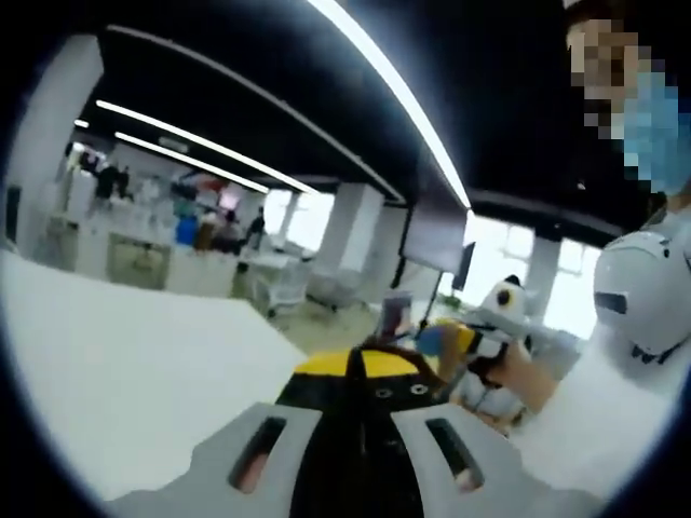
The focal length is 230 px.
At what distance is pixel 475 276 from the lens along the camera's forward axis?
3.987m

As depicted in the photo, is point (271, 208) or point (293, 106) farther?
point (271, 208)

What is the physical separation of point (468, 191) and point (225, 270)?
12.806ft

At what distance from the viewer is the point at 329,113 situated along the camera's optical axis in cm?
270.3

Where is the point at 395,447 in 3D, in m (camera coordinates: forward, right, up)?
(0.044, 0.011, -0.052)

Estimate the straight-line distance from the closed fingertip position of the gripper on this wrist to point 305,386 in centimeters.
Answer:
5.5

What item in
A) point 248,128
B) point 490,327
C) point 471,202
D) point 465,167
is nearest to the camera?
point 490,327

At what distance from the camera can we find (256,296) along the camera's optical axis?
2383mm

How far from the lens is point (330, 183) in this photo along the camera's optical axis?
5.315m

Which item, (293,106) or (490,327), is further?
(293,106)

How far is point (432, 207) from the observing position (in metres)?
0.749

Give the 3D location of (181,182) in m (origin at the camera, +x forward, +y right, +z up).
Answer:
(4.694, -4.683, 1.909)

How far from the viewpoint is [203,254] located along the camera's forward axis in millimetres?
2048

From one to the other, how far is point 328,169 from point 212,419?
4980mm

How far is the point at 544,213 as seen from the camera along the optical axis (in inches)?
123.40

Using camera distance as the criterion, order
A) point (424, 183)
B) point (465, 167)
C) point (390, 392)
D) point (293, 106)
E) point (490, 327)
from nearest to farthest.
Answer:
1. point (390, 392)
2. point (490, 327)
3. point (424, 183)
4. point (293, 106)
5. point (465, 167)

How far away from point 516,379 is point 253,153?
5.543m

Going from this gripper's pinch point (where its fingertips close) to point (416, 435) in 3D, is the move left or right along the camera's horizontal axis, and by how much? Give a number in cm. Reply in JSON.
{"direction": "right", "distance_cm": 1.9}

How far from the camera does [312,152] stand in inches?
162.18

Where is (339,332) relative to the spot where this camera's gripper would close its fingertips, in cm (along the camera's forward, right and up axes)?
(324.4, -23.1, -116.8)

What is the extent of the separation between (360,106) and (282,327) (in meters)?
3.053

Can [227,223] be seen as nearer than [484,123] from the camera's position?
No

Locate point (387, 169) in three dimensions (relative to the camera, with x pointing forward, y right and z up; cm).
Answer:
(405.9, 60.2, 155.6)

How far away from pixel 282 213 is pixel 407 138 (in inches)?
166.23

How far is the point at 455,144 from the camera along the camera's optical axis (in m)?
2.536

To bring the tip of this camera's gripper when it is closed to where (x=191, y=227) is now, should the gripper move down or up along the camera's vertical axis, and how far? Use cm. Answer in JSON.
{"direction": "up", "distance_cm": 33.7}

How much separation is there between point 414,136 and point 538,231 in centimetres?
307.4
